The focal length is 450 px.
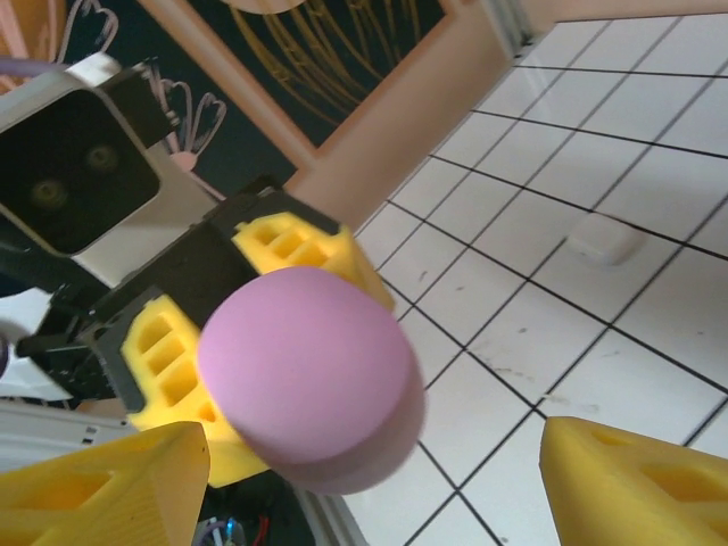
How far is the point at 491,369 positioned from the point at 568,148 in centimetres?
29.9

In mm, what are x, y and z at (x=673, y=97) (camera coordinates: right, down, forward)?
(348, -202, 498)

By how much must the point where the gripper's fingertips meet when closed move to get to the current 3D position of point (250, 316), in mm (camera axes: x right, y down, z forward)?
(-28, -25, 12)

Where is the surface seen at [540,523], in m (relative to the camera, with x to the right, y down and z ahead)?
(0.137, 0.190, 0.343)

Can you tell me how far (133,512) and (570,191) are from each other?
1.758 feet

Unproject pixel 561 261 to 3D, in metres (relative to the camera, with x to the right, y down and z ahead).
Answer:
(0.206, -0.017, 0.465)

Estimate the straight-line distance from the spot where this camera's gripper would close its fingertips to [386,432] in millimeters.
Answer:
10

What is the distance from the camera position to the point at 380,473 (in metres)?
0.088

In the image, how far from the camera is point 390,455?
0.284 feet

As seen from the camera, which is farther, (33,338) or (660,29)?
(660,29)

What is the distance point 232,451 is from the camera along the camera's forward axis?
0.107 meters

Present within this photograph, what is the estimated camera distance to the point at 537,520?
34.6 centimetres

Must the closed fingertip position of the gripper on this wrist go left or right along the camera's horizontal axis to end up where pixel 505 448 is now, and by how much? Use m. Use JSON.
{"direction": "right", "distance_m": 0.122}

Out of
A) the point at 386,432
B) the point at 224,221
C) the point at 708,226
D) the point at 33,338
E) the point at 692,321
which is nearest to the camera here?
the point at 386,432

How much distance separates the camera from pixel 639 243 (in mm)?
425

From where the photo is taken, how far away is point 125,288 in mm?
158

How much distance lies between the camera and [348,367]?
8.8 centimetres

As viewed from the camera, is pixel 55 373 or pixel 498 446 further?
pixel 498 446

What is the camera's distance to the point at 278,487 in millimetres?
500

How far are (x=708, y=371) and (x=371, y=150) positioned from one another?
0.565 m

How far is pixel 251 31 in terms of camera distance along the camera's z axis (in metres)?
0.611

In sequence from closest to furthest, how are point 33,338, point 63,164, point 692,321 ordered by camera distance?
1. point 63,164
2. point 33,338
3. point 692,321

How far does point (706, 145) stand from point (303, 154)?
1.691ft

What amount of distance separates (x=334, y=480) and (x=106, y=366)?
0.270ft

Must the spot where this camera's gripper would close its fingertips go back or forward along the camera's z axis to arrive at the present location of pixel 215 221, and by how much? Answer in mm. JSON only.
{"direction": "forward", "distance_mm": 70}

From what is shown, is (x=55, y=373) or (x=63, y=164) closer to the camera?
(x=63, y=164)

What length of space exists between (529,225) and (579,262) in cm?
8.4
